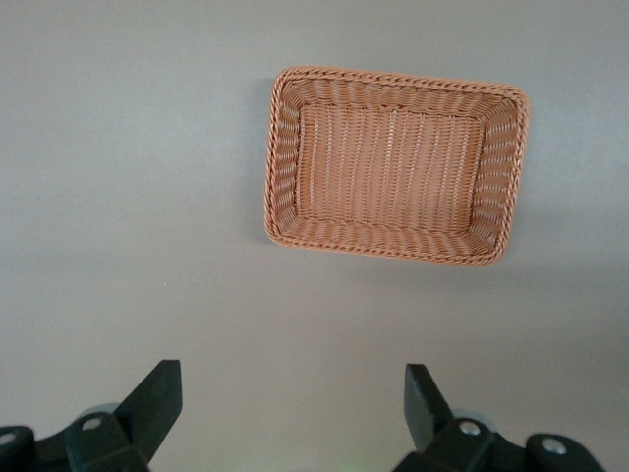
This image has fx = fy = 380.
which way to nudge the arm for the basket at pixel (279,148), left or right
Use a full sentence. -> For alignment with the basket at pixel (279,148), the direction of travel is left.
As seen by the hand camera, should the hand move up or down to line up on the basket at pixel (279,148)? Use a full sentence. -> To line up on the basket at pixel (279,148), the camera view shows the gripper should go up.
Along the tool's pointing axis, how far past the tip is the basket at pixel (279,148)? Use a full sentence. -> Moving straight along its axis, the tool tip reaches the level of the basket at pixel (279,148) after 385 mm.
